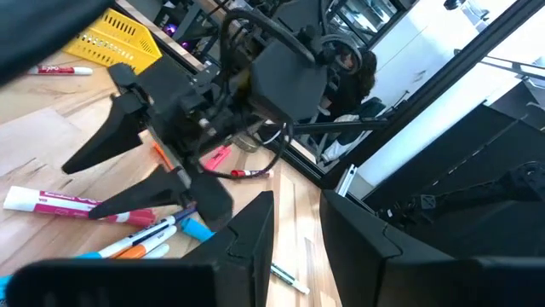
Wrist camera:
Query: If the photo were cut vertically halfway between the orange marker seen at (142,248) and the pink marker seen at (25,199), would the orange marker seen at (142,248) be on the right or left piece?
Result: right
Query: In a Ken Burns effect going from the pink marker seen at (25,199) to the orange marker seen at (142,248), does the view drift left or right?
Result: right
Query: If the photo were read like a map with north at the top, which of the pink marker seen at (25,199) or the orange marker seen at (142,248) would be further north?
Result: the pink marker
